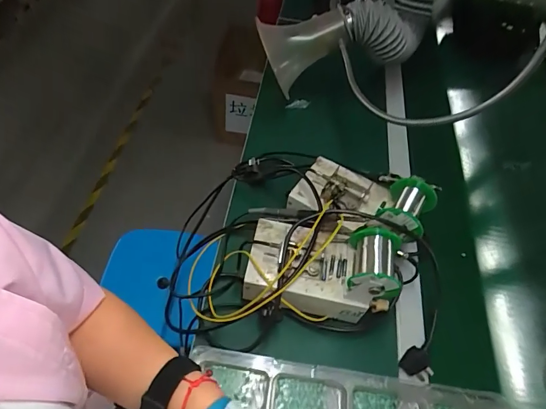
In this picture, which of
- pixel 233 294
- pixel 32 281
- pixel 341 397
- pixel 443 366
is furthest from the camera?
pixel 443 366

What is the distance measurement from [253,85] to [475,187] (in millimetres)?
931

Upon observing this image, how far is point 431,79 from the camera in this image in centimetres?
135.7

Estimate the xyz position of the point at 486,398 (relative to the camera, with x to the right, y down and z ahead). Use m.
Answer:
(0.268, 0.245, 0.498)

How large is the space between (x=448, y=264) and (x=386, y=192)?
0.194m

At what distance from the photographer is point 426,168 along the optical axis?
855mm

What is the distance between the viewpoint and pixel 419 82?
4.517 ft

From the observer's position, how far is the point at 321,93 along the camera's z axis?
0.895 m

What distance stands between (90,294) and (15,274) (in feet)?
0.320

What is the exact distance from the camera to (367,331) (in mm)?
574

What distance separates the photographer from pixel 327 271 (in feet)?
1.833

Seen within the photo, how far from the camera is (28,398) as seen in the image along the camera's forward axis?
0.203 metres

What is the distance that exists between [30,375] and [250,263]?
37.0cm

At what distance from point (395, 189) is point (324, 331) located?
249mm

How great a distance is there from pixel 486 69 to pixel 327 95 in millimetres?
672

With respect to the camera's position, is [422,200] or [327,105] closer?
[422,200]

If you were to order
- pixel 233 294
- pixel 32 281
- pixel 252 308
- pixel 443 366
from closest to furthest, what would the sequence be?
pixel 32 281, pixel 252 308, pixel 233 294, pixel 443 366

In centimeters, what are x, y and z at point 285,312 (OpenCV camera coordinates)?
(1.8, 16.7, 59.0)

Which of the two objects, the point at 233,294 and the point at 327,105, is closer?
the point at 233,294

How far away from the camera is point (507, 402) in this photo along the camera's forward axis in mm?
496

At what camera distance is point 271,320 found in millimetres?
541

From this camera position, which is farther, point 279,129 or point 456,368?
point 279,129

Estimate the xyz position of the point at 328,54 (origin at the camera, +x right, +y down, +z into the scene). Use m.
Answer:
(0.122, -0.330, 0.849)
